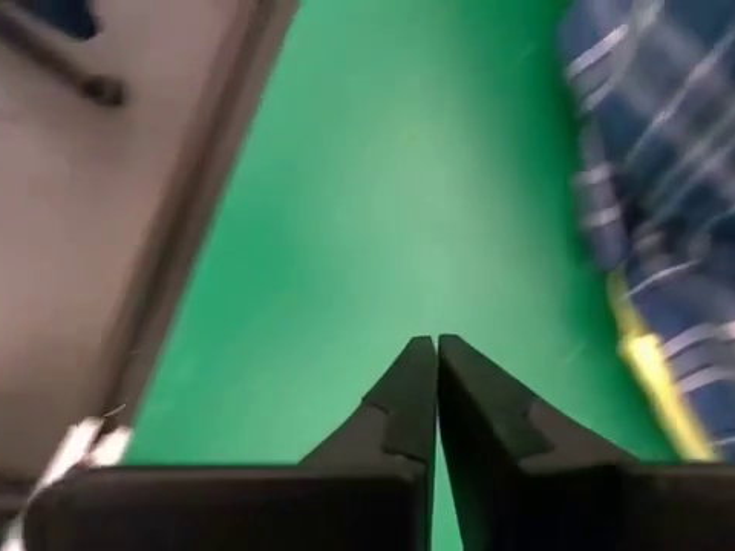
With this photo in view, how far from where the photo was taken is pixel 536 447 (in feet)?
0.197

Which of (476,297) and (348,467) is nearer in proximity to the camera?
(348,467)

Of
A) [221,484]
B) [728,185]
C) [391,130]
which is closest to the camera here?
[221,484]

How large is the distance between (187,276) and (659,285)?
0.188 m

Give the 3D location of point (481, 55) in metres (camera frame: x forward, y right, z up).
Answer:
(0.205, 0.048, 0.091)

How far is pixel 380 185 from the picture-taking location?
20.4cm

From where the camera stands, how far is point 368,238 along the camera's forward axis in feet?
0.673

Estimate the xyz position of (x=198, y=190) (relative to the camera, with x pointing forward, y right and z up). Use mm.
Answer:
(192, -64, 32)

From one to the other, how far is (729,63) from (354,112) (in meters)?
0.126

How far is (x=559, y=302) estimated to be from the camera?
225 mm

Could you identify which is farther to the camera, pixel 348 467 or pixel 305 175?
pixel 305 175

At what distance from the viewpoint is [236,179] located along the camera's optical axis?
19.3 cm

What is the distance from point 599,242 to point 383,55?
0.122 m

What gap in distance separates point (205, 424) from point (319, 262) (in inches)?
3.11

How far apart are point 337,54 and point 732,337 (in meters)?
0.186

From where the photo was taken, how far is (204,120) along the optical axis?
190mm

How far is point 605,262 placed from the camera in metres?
0.219

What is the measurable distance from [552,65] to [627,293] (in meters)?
0.104

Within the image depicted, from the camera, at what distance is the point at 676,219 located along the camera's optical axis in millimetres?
185

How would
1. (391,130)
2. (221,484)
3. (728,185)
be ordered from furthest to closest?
(391,130) > (728,185) > (221,484)

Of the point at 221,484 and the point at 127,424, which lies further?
the point at 127,424

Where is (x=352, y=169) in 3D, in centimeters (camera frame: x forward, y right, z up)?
(20.1, -0.6, 4.3)

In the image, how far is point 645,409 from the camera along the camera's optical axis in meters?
0.240
